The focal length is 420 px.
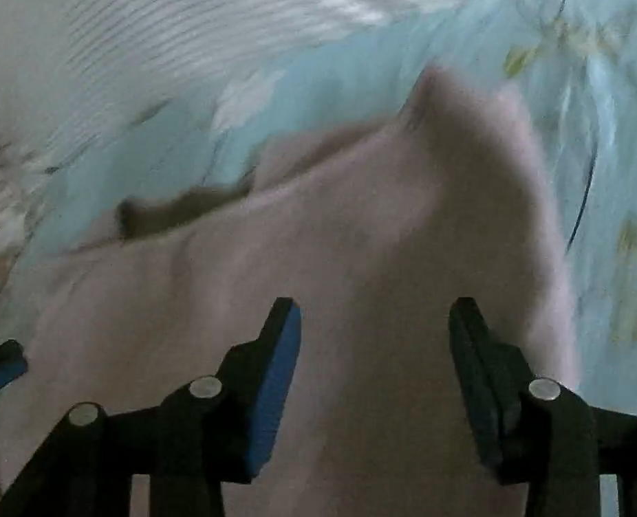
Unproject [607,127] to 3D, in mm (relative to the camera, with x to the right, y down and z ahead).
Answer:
(148, -65, 176)

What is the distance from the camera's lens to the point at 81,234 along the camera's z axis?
1.463 ft

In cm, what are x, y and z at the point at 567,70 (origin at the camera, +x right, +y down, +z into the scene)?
(14.7, -11.0, 20.3)

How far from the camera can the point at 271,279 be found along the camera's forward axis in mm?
218

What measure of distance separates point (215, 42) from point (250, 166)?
0.503 feet

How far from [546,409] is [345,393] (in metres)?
0.102

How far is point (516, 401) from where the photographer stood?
77mm

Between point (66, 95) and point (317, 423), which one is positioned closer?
point (317, 423)

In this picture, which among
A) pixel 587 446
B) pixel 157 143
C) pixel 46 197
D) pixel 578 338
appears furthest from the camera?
pixel 46 197

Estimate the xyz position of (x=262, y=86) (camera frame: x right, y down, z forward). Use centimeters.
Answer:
(-5.4, -15.3, 36.1)

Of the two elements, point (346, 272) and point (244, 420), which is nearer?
point (244, 420)

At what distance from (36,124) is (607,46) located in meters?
0.713

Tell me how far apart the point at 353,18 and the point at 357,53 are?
0.134ft

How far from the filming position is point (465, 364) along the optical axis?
0.099 meters

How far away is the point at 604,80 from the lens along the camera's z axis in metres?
0.186

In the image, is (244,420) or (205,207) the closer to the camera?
(244,420)

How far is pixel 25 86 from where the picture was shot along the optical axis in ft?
1.528

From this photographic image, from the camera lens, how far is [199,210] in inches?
12.98

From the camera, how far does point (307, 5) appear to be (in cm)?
32.7

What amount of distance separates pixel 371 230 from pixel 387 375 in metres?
0.071

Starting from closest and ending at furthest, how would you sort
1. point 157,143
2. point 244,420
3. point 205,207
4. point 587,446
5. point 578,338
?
point 587,446 → point 244,420 → point 578,338 → point 205,207 → point 157,143

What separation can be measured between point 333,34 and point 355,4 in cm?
3.5

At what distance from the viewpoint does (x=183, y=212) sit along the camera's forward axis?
1.123 ft
